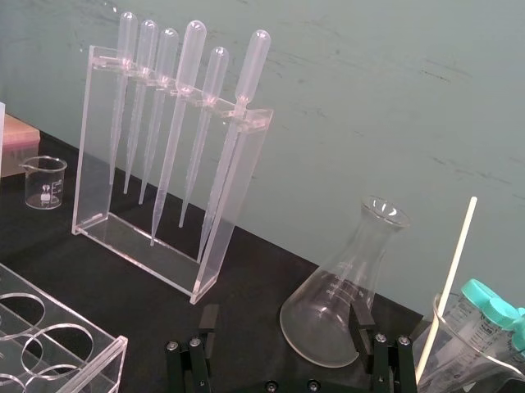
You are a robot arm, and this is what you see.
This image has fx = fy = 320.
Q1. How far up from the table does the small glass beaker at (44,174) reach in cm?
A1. 4.9

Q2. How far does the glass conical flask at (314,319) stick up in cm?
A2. 14.4

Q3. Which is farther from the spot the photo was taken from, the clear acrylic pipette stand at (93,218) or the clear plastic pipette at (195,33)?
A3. clear acrylic pipette stand

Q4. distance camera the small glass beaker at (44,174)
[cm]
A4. 33.9

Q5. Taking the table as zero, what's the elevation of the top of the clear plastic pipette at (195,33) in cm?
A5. 22.6

